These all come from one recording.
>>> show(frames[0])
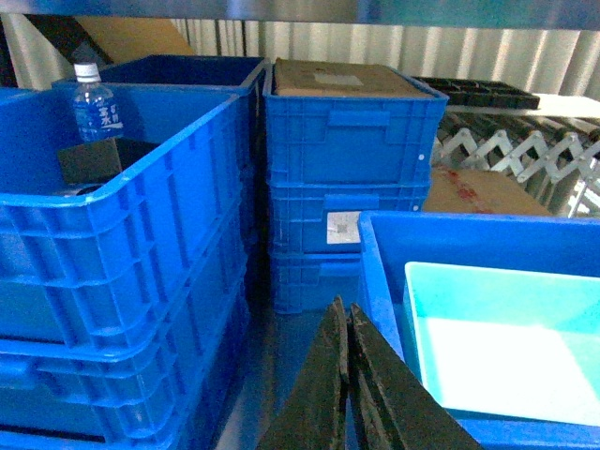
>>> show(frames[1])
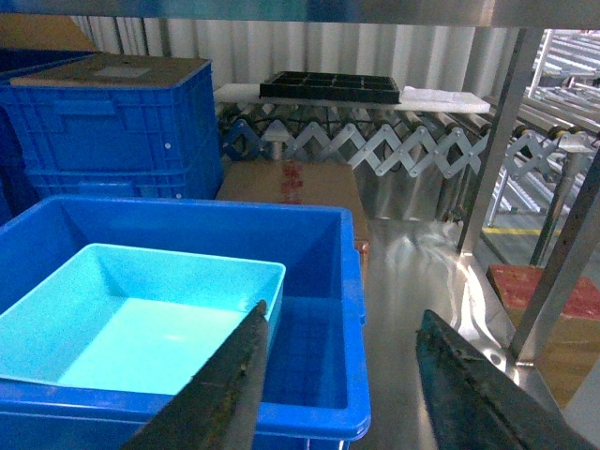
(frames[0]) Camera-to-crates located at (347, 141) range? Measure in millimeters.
665
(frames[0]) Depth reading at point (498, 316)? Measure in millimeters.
589
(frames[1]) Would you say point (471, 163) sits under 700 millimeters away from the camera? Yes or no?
No
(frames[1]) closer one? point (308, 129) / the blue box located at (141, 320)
blue box located at (141, 320)
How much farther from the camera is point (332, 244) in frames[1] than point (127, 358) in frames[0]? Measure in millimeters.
253
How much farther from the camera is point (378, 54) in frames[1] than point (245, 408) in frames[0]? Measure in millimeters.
1025
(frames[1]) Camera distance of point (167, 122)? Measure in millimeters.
699
